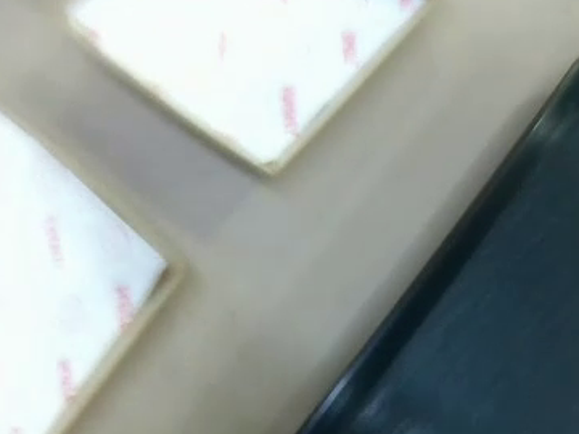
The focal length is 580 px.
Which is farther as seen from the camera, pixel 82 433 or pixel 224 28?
pixel 224 28

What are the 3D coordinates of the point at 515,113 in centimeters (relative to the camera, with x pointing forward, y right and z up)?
(27.9, 11.3, 5.5)

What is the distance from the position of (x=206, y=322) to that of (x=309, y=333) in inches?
1.81

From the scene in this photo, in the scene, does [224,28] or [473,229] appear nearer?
[473,229]

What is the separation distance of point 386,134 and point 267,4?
89 millimetres

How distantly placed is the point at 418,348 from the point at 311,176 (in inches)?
3.63

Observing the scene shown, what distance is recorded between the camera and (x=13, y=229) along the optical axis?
0.25 m

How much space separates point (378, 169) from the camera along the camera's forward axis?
0.27 metres

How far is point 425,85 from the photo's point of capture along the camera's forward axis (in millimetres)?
277

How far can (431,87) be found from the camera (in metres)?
0.28

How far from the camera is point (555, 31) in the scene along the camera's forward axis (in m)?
0.29

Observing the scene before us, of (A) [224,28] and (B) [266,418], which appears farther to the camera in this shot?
(A) [224,28]

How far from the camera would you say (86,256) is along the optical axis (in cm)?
24.9

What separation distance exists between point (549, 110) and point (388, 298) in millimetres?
116

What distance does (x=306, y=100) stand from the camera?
0.27 metres

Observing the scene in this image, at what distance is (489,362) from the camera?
0.25m

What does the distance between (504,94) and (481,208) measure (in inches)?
2.85

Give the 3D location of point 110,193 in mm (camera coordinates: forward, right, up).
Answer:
(260, -82, 12)

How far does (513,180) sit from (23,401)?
0.814 ft

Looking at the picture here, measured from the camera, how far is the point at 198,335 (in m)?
0.25

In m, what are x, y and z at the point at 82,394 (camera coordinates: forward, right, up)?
(0.241, -0.094, -0.076)
